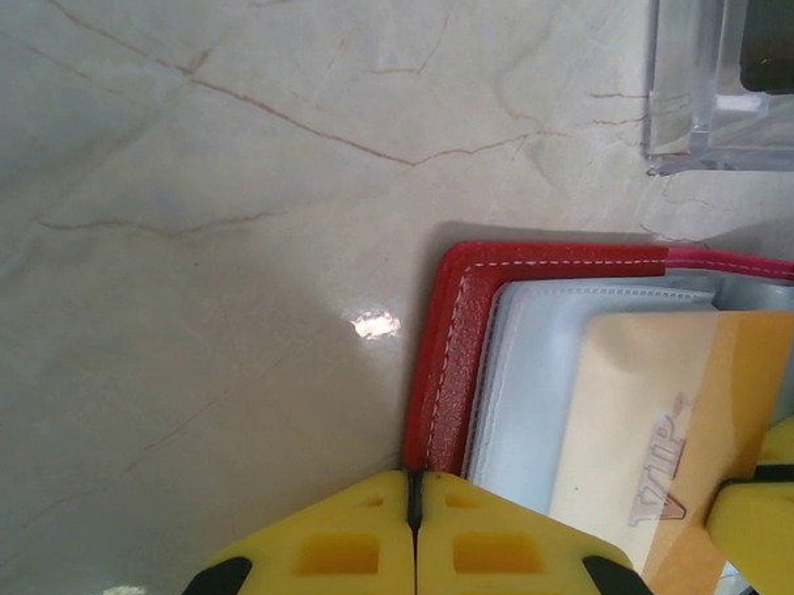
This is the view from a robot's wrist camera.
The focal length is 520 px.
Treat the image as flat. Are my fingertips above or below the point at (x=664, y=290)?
below
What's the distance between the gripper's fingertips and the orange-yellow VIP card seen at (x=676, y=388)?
roughly 0.061m
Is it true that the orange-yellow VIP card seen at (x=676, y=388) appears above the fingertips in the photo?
yes
